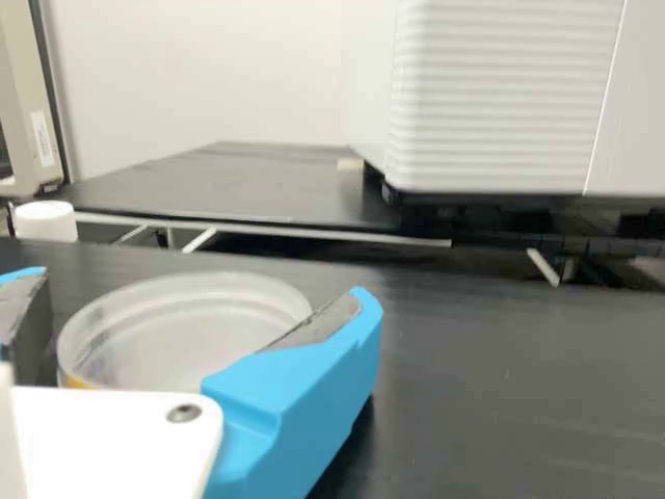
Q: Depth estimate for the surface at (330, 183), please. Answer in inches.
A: 22.2 inches
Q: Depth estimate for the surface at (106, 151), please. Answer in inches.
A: 42.1 inches
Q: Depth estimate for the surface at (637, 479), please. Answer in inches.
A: 5.3 inches
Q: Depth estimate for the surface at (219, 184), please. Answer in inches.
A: 21.1 inches
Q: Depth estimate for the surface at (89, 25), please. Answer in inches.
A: 38.6 inches
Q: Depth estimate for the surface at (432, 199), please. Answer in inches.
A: 13.1 inches
